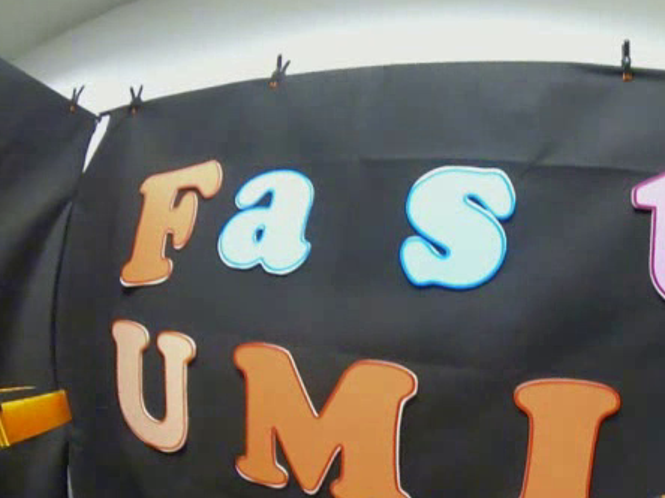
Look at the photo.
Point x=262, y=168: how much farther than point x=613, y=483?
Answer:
0.234 m behind.
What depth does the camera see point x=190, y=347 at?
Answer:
0.577 m from the camera.
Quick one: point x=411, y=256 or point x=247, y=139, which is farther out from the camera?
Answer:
The farther one is point x=247, y=139.
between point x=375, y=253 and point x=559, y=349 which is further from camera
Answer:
Point x=375, y=253, it's more distant.
